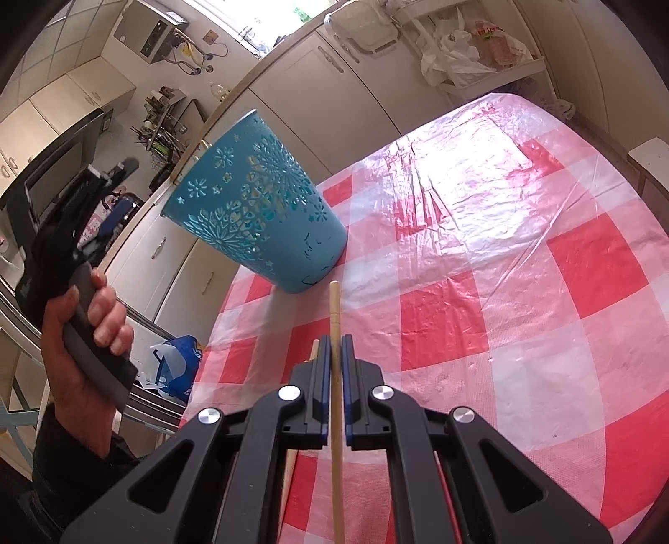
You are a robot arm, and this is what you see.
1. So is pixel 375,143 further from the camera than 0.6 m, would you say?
yep
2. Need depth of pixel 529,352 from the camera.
Close to 9.9 cm.
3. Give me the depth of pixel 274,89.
It's roughly 80.7 cm from the lens.
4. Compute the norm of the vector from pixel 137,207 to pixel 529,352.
Around 176.5 cm, point to point.
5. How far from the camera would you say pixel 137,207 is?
It's roughly 117.7 cm from the lens.
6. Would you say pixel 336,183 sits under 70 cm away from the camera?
yep
